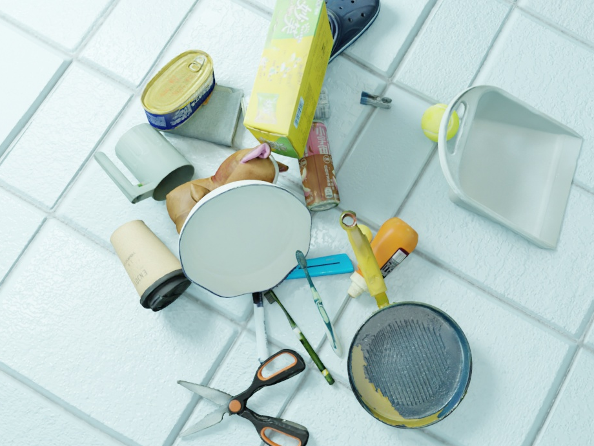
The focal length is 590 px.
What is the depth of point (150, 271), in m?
0.893
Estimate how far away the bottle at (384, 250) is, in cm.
97.3
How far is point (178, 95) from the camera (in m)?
0.947
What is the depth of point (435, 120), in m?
0.984
